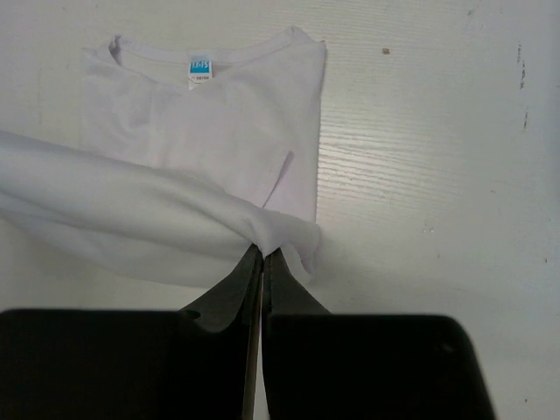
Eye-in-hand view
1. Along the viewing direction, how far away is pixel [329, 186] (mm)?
Roughly 300 millimetres.
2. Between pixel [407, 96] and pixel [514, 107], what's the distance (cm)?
I get 8.5 centimetres.
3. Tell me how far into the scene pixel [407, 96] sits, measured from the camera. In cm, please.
It's 28.9 centimetres away.
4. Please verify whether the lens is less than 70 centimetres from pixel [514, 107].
yes
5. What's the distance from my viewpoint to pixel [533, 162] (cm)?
That's 27.3 centimetres.
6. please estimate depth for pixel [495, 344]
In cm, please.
The camera is 27.8 centimetres from pixel [495, 344].
